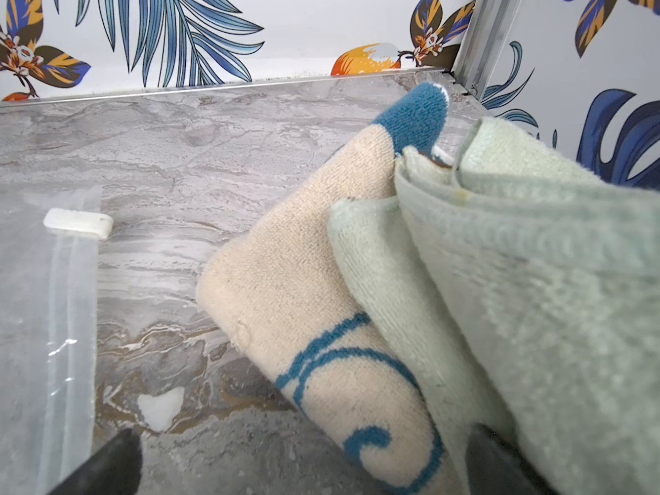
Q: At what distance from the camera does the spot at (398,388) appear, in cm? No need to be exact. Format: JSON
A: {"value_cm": 11}
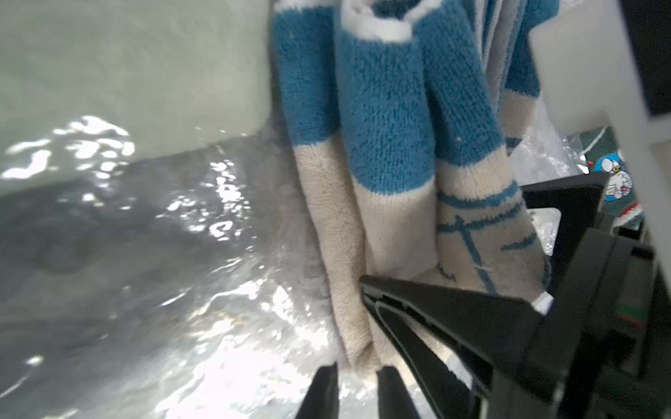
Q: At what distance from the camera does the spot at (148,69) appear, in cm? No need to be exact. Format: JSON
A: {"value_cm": 12}
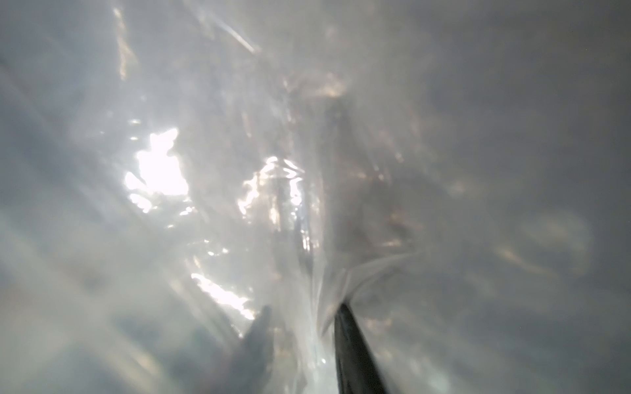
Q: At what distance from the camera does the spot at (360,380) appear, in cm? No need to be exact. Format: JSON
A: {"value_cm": 6}
